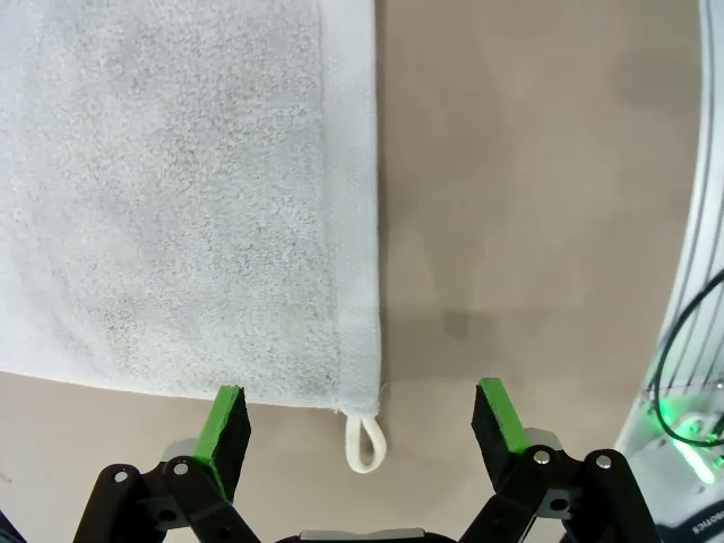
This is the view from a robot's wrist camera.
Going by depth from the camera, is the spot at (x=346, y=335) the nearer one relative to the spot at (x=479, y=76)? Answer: no
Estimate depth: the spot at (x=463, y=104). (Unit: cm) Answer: 12.5
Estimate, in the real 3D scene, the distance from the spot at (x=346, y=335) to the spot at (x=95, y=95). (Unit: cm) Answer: 14.2
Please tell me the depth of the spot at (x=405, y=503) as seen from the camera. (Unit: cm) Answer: 20.2
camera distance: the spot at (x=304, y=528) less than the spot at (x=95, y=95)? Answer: no
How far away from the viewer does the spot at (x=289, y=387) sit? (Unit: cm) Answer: 17.3
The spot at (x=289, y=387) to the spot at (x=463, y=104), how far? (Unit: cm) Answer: 13.3
